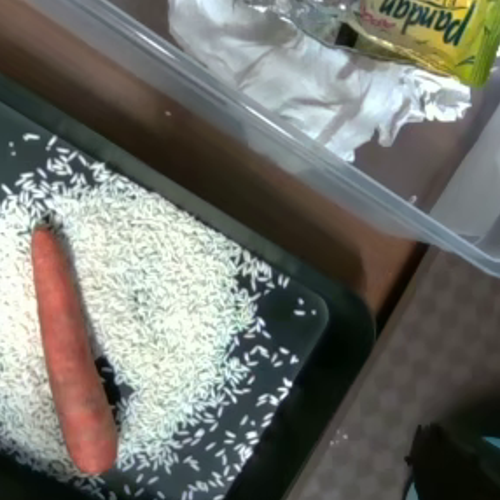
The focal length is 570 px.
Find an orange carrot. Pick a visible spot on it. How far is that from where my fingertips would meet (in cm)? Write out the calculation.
Where the fingertips would meet: at (190, 453), depth ~ 9.5 cm
Orange carrot: at (84, 416), depth ~ 29.2 cm
Ahead = object depth - fingertip depth = 29.2 - 9.5 = 19.7 cm
Right of the fingertips ~ -5.6 cm
Down from the fingertips ~ 5.1 cm
Straight-line distance = sqrt(ahead**2 + right**2 + down**2) = sqrt(19.7**2 + (-5.6)**2 + 5.1**2) = 21.1 cm
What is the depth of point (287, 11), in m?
0.27
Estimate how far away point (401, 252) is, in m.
0.34
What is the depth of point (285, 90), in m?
0.30
